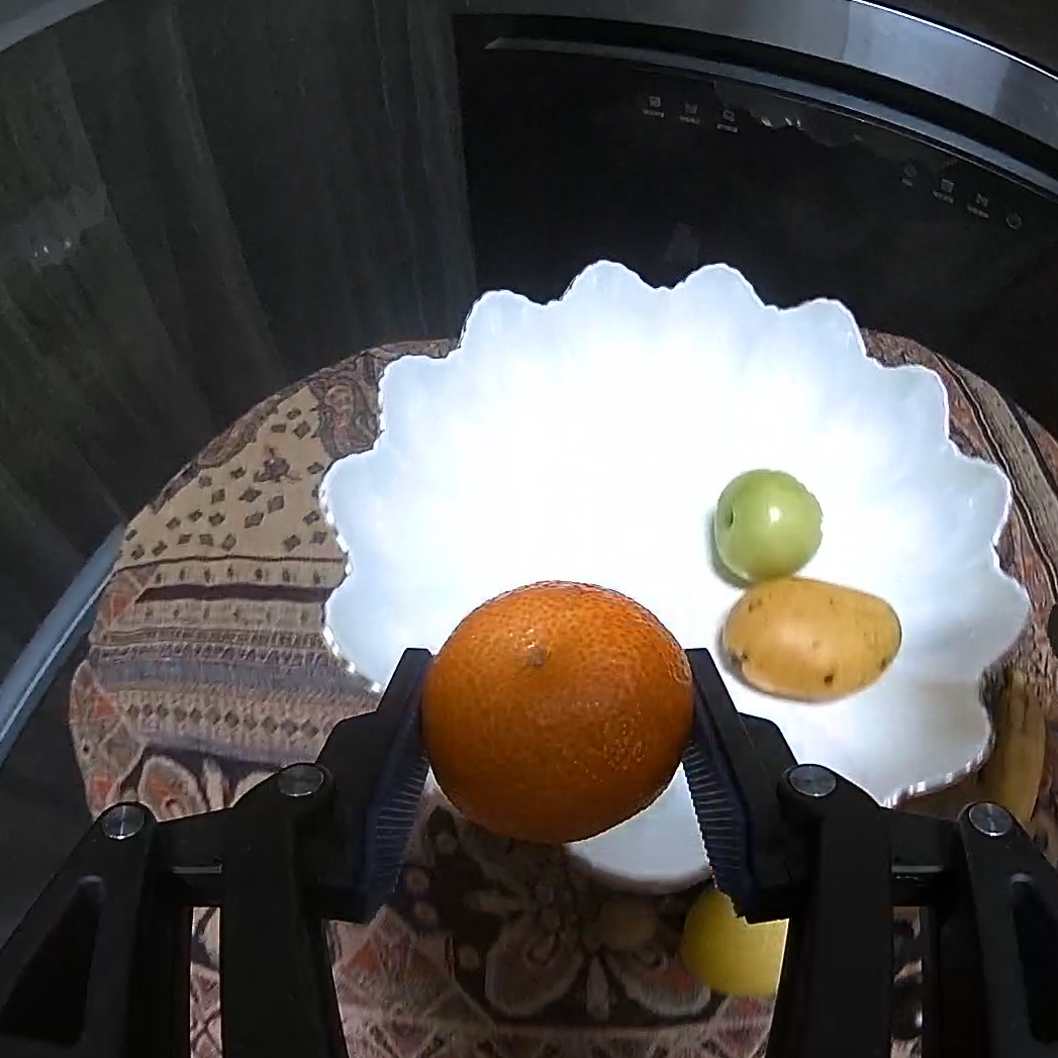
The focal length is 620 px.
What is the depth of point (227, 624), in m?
0.26
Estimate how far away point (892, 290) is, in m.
0.41
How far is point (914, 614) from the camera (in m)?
0.24
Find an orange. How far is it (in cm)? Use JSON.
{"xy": [559, 696], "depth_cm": 8.9}
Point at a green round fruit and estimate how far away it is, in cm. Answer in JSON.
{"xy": [766, 518], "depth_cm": 24.3}
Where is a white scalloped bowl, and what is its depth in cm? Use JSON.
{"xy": [581, 433], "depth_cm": 30.7}
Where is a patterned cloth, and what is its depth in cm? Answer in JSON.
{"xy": [508, 993], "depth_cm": 17.4}
